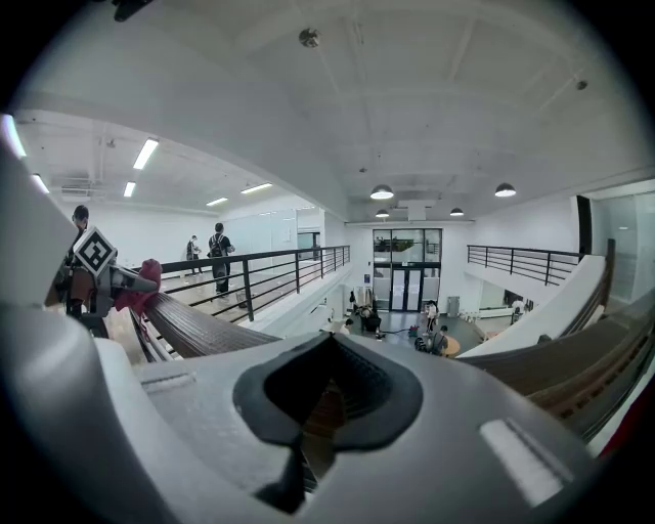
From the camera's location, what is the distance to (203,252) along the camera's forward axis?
5.541 meters

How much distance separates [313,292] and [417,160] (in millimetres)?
4496

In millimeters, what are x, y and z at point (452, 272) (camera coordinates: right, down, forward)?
(5791, 768, 6380)

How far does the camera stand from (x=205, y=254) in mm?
5628

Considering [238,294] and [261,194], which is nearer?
[238,294]

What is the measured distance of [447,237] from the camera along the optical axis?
636.6 cm

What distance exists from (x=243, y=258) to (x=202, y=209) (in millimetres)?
6027

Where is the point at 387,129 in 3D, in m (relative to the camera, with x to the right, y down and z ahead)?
(1.183, -2.800, 2.716)

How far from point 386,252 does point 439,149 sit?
508.8 cm

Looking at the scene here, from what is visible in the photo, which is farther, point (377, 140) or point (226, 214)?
point (226, 214)

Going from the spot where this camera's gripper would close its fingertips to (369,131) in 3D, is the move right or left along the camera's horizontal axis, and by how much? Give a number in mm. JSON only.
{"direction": "right", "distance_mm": 823}

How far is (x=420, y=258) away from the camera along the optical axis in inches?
277.37

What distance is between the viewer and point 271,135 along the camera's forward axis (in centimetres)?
180.5

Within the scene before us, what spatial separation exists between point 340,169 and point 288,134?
260.6 cm

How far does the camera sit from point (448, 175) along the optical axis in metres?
4.060

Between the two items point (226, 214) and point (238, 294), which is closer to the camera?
point (238, 294)

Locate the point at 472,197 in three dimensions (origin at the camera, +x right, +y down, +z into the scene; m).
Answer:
(5.963, -2.578, 5.050)

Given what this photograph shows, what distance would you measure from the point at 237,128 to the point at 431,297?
29.749ft

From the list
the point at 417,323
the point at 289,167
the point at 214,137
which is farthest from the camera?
the point at 417,323

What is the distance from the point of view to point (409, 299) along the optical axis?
732.2 centimetres

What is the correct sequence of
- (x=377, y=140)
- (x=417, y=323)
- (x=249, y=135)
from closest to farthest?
(x=249, y=135) → (x=377, y=140) → (x=417, y=323)

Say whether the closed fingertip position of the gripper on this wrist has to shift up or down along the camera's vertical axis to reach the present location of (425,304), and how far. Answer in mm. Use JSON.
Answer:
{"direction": "down", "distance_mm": 2408}

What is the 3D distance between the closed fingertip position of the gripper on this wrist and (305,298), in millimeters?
2751

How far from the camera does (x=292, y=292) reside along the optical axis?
2978 mm

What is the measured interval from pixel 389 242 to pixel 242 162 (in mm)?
7036

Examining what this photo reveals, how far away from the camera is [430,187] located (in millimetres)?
5032

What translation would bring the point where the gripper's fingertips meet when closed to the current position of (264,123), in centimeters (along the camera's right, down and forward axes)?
(-94.0, -189.3, 151.8)
